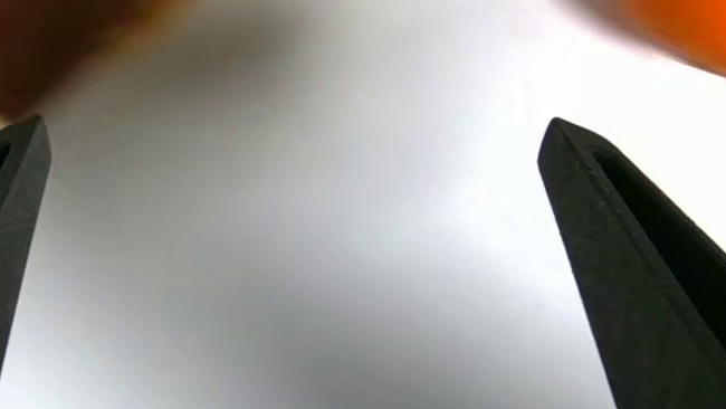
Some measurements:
Seen from the camera, the spot at pixel x=575, y=372 lies at a depth of 293mm.
The distance between the camera and the spot at pixel x=122, y=321 comes out to 291mm.
The straight-line distance between the spot at pixel x=575, y=372 and the spot at pixel x=294, y=17 is 169mm.
The vector from the spot at pixel x=623, y=63 to the spot at pixel x=395, y=207 has a length of 92mm.
The spot at pixel x=395, y=207 lies at roughly 278mm from the camera.
The spot at pixel x=354, y=21 and the spot at pixel x=122, y=321 are 152mm apart.
